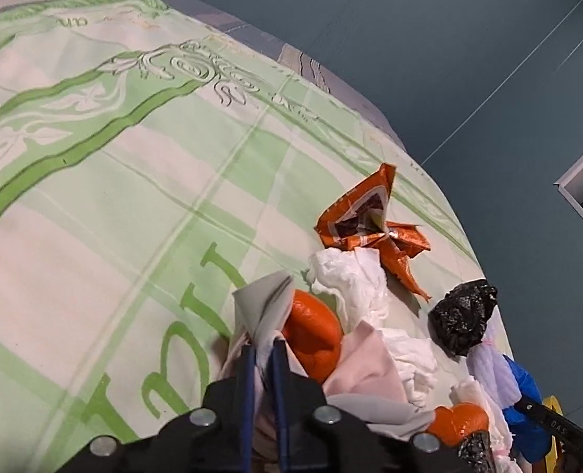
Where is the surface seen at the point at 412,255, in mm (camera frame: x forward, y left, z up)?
(308, -123, -16)

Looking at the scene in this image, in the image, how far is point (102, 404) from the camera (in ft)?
0.29

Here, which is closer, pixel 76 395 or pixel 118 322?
pixel 76 395

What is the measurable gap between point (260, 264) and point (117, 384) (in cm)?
12.1

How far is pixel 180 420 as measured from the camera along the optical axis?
6.7 cm

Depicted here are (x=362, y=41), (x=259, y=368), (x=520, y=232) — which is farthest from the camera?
(x=362, y=41)

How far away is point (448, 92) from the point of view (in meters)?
1.43

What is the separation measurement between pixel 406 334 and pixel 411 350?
33mm

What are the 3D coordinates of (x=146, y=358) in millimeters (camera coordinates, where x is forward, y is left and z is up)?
(113, 58, -48)

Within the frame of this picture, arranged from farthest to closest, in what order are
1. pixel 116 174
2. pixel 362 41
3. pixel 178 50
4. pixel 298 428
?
pixel 362 41 → pixel 178 50 → pixel 116 174 → pixel 298 428

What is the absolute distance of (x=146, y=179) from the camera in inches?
7.50

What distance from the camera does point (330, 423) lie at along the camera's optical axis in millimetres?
69

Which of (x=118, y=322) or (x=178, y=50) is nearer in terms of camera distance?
(x=118, y=322)

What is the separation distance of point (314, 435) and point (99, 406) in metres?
0.08

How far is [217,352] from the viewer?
140 millimetres

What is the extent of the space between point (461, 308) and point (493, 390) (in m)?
0.09

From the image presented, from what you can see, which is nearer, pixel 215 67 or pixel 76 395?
pixel 76 395

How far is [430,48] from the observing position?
1.31 m

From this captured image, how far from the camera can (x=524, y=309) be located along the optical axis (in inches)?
29.90

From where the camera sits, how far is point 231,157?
0.890 ft

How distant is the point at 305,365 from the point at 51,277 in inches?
4.64

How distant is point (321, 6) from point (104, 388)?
167.9cm

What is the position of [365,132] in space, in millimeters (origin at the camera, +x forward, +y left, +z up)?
(590, -145, 204)
